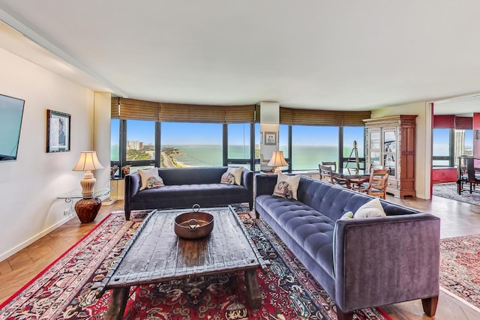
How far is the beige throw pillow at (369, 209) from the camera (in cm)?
175.1
